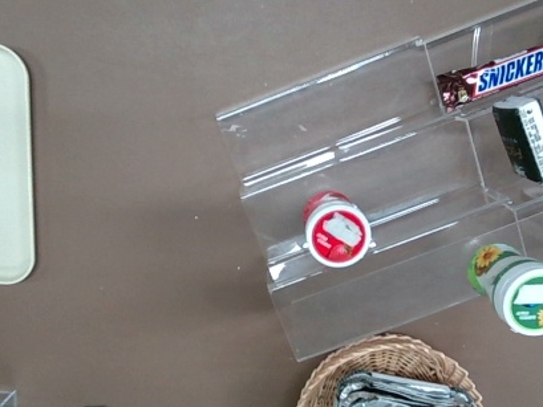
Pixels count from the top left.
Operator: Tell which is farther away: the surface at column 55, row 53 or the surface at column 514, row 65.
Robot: the surface at column 55, row 53
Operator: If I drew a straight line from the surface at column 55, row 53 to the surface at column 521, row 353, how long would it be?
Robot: approx. 0.623 m
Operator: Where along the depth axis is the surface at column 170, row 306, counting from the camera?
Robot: approx. 0.618 m
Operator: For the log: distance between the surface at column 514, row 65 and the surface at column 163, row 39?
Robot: approx. 0.347 m
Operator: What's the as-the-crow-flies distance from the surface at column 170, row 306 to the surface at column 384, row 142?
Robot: approx. 0.309 m
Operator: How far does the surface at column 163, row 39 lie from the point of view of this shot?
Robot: approx. 0.562 m
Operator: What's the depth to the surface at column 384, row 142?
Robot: approx. 0.567 m
